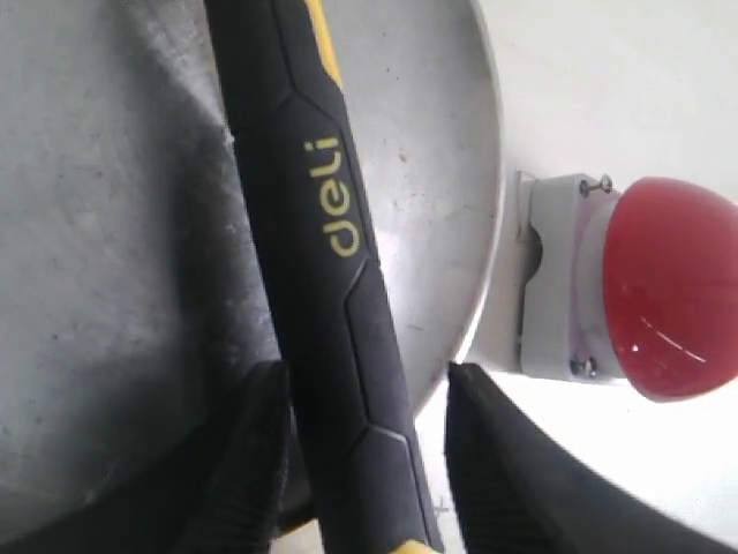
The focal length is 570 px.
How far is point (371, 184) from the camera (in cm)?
18.0
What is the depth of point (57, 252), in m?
0.122
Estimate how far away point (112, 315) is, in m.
0.129
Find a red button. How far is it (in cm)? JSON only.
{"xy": [670, 283], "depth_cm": 20.2}
